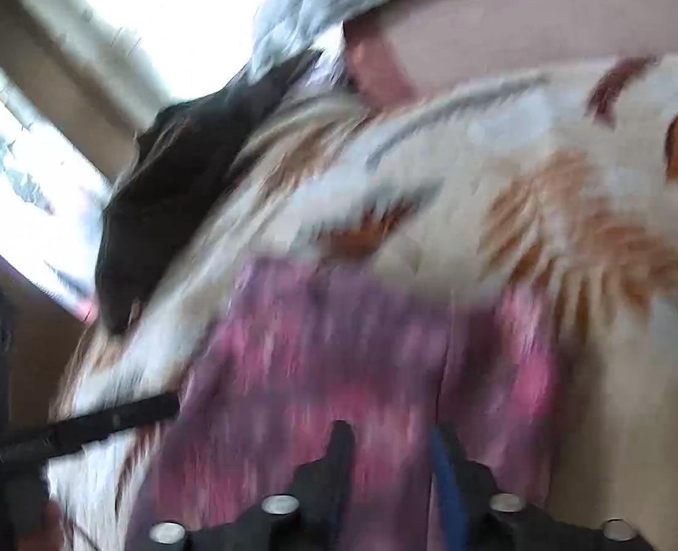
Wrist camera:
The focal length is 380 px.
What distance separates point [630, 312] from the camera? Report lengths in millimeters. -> approx. 123 mm
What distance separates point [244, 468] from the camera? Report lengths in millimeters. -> approx. 158 mm
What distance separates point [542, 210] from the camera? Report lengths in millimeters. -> approx. 208 mm
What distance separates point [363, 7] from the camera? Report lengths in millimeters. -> approx. 402 mm
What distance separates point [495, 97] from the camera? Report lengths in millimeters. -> approx. 346 mm
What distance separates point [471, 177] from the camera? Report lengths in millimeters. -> approx. 273 mm
